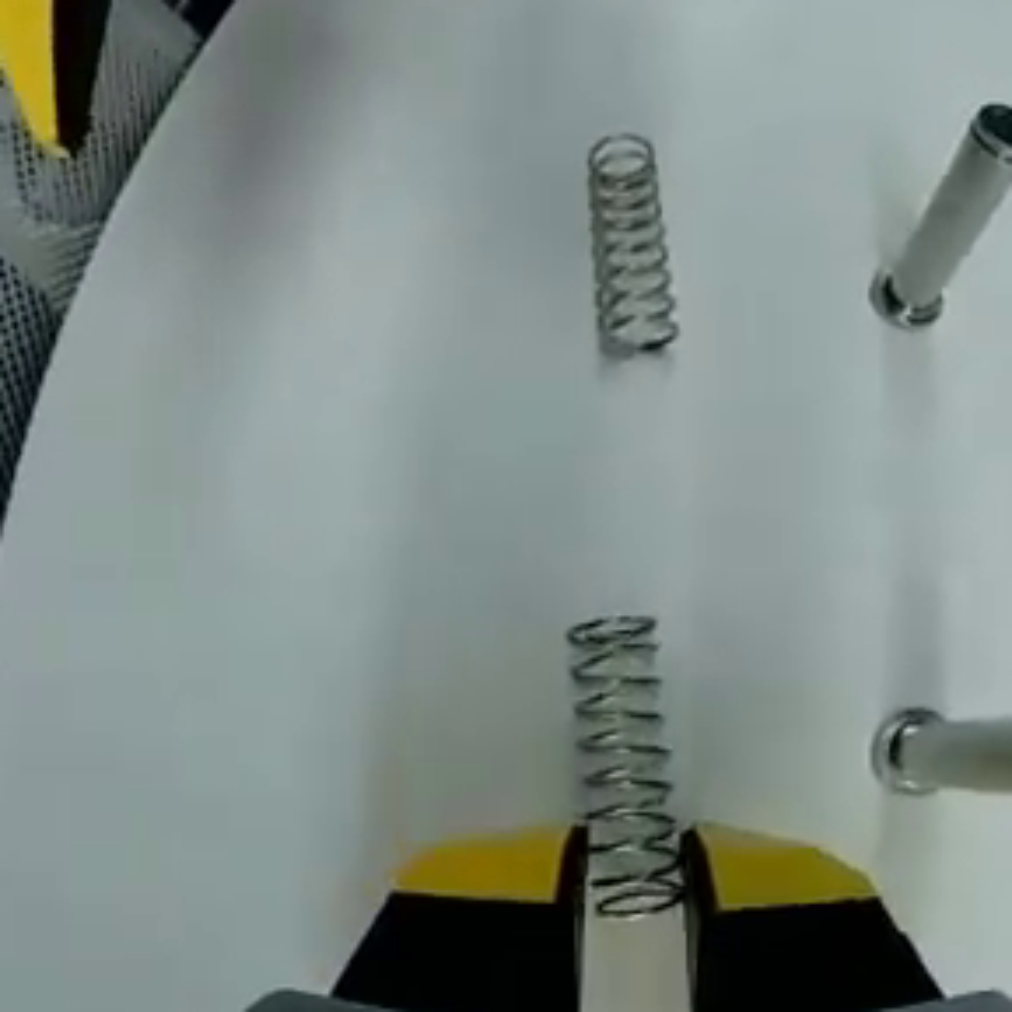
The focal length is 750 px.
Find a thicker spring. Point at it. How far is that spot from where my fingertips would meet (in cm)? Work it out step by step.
Where the fingertips would meet: pixel (622, 882), depth ≈ 12.5 cm
Thicker spring: pixel (618, 653), depth ≈ 13.2 cm
Ahead = object depth − fingertip depth = 13.2 − 12.5 = 0.7 cm
Right of the fingertips ≈ -0.1 cm
Down from the fingertips ≈ -4.2 cm
Total distance = √(ahead² + right² + down²) = √(0.7² + (-0.1)² + (-4.2)²) = 4.3 cm
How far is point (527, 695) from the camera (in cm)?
13.0
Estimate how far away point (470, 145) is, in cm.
17.3
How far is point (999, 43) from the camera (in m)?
0.200
